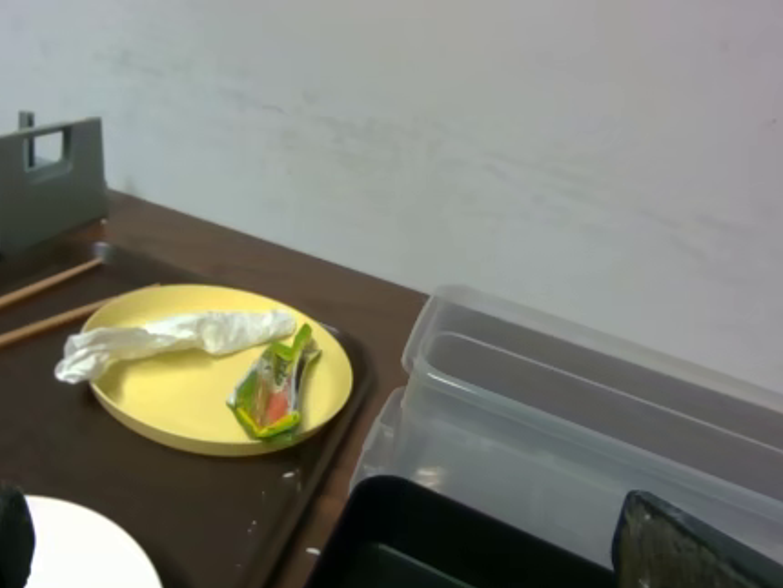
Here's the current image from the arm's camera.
Do I correct left or right to get aligned with the yellow plate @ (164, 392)?
=> Left.
What forward distance along the gripper's axis separates the fingertips from the yellow plate in centimetres? Round it. Don't use digits.
=> Twenty-six centimetres.
